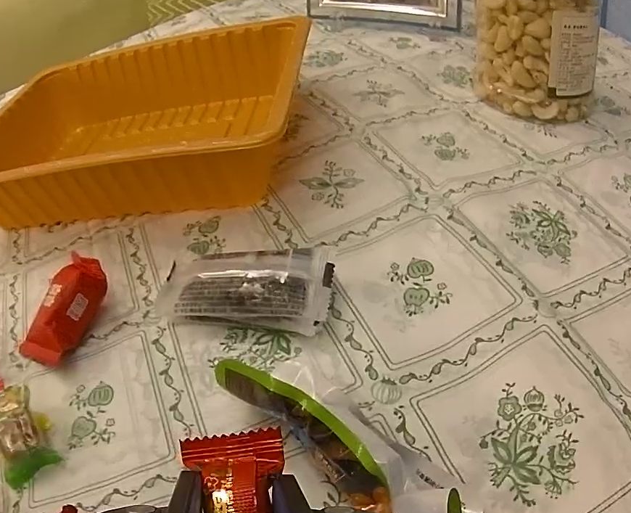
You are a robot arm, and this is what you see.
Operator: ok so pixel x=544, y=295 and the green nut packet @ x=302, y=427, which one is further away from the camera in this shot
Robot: pixel x=544, y=295
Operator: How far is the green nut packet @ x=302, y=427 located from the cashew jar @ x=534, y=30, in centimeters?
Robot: 32.0 centimetres
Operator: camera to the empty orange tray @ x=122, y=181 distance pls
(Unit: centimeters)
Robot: 32.6 centimetres
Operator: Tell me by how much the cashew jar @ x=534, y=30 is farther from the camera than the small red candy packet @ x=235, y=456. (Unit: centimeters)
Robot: 20.6 centimetres
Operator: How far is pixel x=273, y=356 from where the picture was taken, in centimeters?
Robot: 25.3 centimetres
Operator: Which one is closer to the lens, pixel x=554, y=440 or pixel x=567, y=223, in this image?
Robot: pixel x=554, y=440
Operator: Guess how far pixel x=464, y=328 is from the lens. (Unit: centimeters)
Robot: 24.8 centimetres
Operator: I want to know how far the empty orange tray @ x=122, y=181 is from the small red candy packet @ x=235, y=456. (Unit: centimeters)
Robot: 23.4 centimetres
